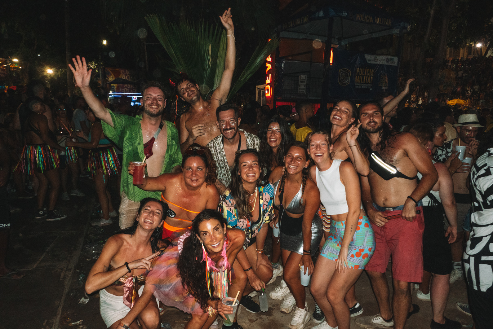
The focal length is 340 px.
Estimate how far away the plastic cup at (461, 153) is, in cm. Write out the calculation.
Edge pixels: (460, 145), (460, 160)
Real size across the line of sight ~ 12.2 cm
Size in pixels = 160 - 145 = 15 px
Depth = focal length * real size / size in pixels = 340 * 12.2 / 15 = 276.5 cm
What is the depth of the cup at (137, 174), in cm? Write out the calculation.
Edge pixels: (137, 161), (140, 184)
Real size across the line of sight ~ 12.7 cm
Size in pixels = sqrt((140 - 137)**2 + (184 - 161)**2) = 23 px
Depth = focal length * real size / size in pixels = 340 * 12.7 / 23 = 187.7 cm
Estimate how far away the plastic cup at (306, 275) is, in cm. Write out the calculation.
Edge pixels: (303, 265), (304, 286)
Real size across the line of sight ~ 13.9 cm
Size in pixels = sqrt((304 - 303)**2 + (286 - 265)**2) = 21 px
Depth = focal length * real size / size in pixels = 340 * 13.9 / 21 = 225.0 cm
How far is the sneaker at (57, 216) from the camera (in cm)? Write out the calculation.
Edge pixels: (46, 217), (66, 215)
Real size across the line of sight ~ 28.1 cm
Size in pixels = sqrt((66 - 46)**2 + (217 - 215)**2) = 20 px
Depth = focal length * real size / size in pixels = 340 * 28.1 / 20 = 477.7 cm
